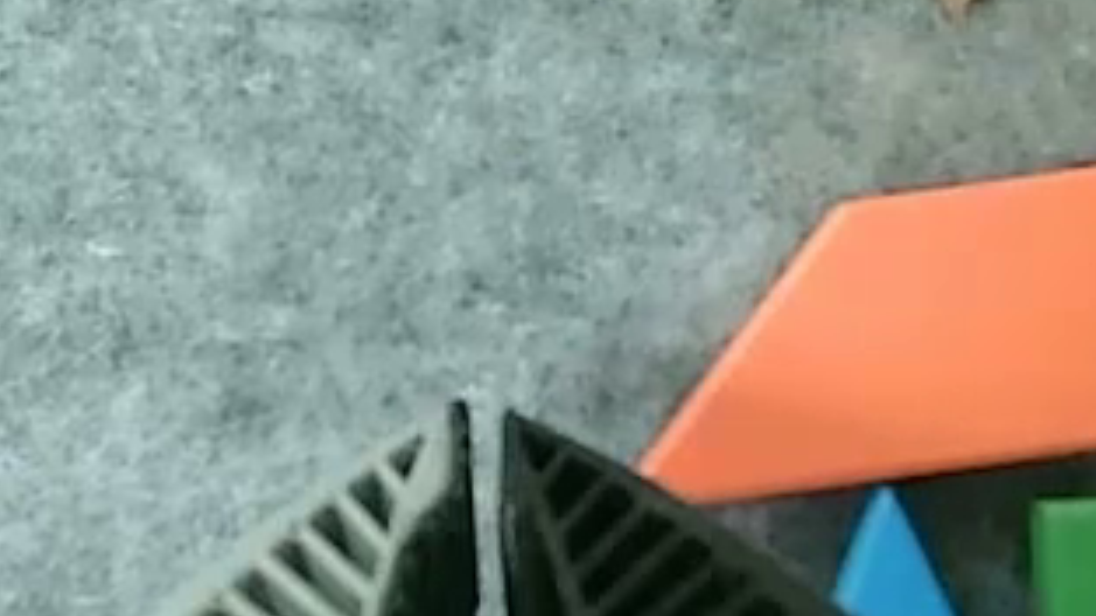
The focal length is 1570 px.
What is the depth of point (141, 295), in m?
0.156
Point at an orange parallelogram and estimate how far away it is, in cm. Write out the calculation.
Position in the image: (978, 323)
Endpoints: (983, 184), (1021, 458)
Apparent size = √((1021 − 983)² + (458 − 184)²) = 277 px
Real size ≈ 2.4 cm
Distance from the camera = focal length × real size ÷ apparent size = 1570 × 2.4 ÷ 277 = 13.6 cm
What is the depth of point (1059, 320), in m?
0.135
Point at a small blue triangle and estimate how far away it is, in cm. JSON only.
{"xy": [887, 586], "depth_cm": 13.5}
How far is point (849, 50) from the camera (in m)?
0.154
